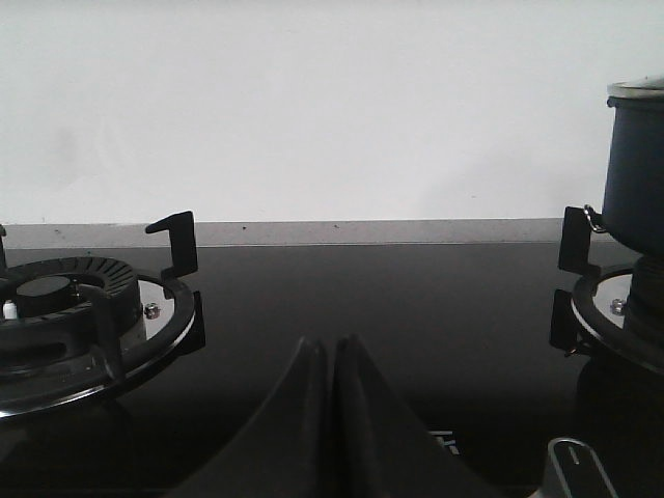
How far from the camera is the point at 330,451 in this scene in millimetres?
103

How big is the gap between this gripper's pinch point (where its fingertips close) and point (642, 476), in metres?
0.189

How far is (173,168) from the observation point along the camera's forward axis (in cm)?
57.2

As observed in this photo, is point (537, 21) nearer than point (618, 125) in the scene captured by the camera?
No

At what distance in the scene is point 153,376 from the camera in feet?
1.003

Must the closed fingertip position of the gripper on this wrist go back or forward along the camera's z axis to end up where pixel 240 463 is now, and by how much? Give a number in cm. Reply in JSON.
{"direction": "back", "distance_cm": 4.9}

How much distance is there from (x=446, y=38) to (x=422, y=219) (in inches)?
7.67

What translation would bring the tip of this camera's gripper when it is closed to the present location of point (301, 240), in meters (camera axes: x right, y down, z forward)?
(-0.032, -0.021, 0.417)

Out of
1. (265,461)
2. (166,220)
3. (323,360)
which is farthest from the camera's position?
(166,220)

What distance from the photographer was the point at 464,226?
56.7 centimetres

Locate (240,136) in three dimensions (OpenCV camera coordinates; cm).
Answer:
(-10.1, -10.0, 55.9)

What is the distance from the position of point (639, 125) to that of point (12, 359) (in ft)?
1.230

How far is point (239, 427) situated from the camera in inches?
10.23

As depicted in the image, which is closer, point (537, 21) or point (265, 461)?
point (265, 461)

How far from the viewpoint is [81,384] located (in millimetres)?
285

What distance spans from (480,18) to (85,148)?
441 mm

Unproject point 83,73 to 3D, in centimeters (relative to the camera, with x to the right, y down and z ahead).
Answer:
(-26.0, -16.2, 53.9)

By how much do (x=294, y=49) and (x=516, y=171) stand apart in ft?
0.902

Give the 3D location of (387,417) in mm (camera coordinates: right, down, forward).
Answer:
(9, 29, 80)

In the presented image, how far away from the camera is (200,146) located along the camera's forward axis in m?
0.563

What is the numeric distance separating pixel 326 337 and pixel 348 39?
0.323 meters

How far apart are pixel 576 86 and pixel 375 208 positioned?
24.5 cm

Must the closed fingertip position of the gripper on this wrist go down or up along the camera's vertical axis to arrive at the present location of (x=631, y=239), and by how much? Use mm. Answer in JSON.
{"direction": "up", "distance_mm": 27}

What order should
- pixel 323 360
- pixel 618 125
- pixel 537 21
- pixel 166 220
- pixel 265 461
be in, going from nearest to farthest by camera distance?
1. pixel 265 461
2. pixel 323 360
3. pixel 618 125
4. pixel 166 220
5. pixel 537 21

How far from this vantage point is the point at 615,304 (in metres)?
0.342

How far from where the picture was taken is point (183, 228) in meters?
0.396

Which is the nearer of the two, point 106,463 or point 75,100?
point 106,463
